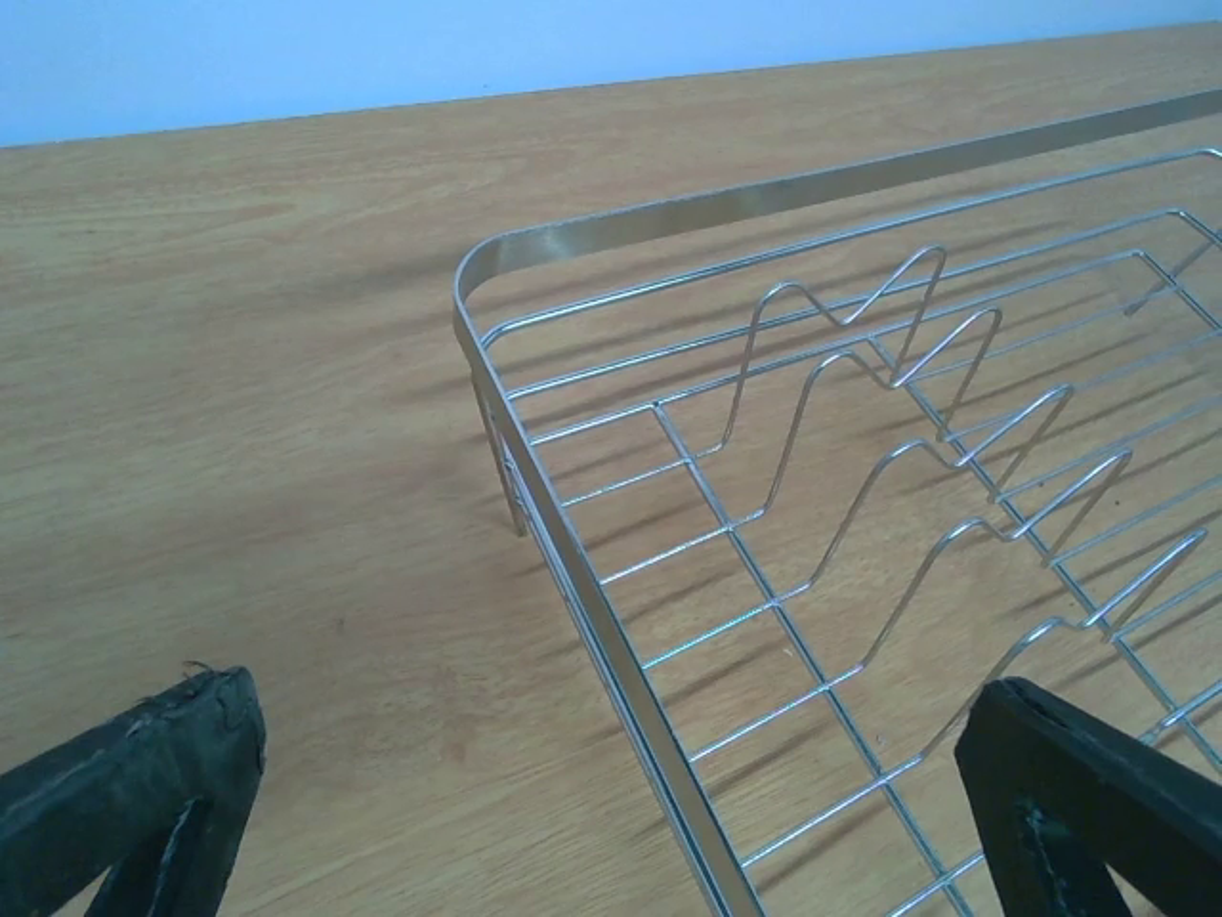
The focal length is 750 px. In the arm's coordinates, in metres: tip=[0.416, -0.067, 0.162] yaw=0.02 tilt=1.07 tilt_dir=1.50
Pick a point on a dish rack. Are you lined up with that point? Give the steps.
Dish rack: pixel (783, 482)
Spot straight below the gripper: (526, 860)
Offset right in the picture ≈ 0.095 m
Offset up in the picture ≈ 0.140 m
Picture right, in the arm's axes = (cos(yaw), sin(yaw)) = (cos(0.02), sin(0.02)) = (1.000, 0.020)
Picture up, in the arm's axes = (-sin(yaw), cos(yaw)) = (-0.020, 1.000)
Move = offset right × picture right + offset up × picture up = 0.095 × (1.000, 0.020) + 0.140 × (-0.020, 1.000) = (0.092, 0.142) m
Goal = tip + move = (0.416, -0.067) + (0.092, 0.142) = (0.508, 0.075) m
Distance to move = √(0.092² + 0.142²) = 0.169 m
Lined up (within 0.02 m)? 0.169 ≥ 0.02, so no
